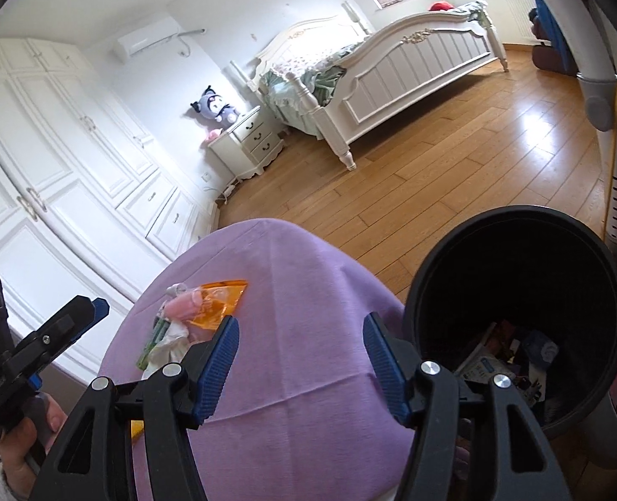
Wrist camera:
Prompt: Is the orange wrapper near (219,304) more remote from the camera than the black bin near (516,310)?
(1) Yes (2) No
Response: 2

Prompt: In three-dimensional space, how far apart are the black bin near (516,310) and the purple cloth near (298,352)?
(1) 21 centimeters (2) 86 centimeters (3) 42 centimeters (4) 10 centimeters
Response: 3

Prompt: Determine the additional camera distance of the purple cloth near (298,352) over the spot at (195,392).
(1) 10 centimeters (2) 20 centimeters
Response: 1

Prompt: Estimate how far from the lens the spot at (163,77) is.
(1) 207 centimeters (2) 432 centimeters
Response: 1

Prompt: I want to know how far the spot at (242,64) is from the camera.
(1) 934 centimeters (2) 261 centimeters (3) 138 centimeters (4) 494 centimeters
Response: 2

Prompt: Is the distance from the camera to the spot at (354,168) greater than the distance to the spot at (356,420)?
(1) No (2) Yes
Response: 2

Prompt: depth from camera for the spot at (367,333)
(1) 6 centimeters (2) 11 centimeters (3) 3 centimeters (4) 2 centimeters
Response: 2

Prompt: Guess how far the spot at (241,306) is from the lens.
(1) 16 centimeters (2) 25 centimeters
Response: 2

